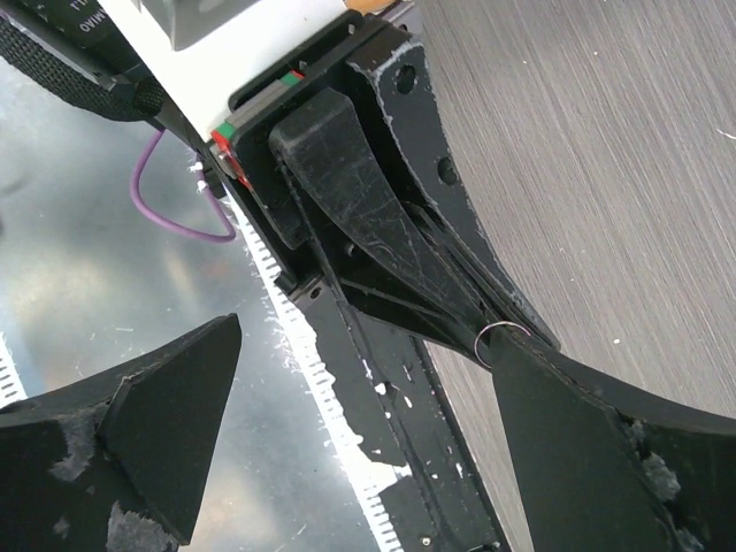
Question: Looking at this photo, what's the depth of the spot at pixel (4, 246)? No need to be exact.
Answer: about 54 centimetres

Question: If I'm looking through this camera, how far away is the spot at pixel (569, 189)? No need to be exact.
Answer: about 48 centimetres

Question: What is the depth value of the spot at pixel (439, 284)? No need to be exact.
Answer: about 15 centimetres

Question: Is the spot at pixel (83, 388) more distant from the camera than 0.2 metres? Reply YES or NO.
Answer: NO

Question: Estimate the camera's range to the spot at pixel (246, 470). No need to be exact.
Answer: about 52 centimetres

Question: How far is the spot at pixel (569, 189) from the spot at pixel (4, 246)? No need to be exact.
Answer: about 66 centimetres

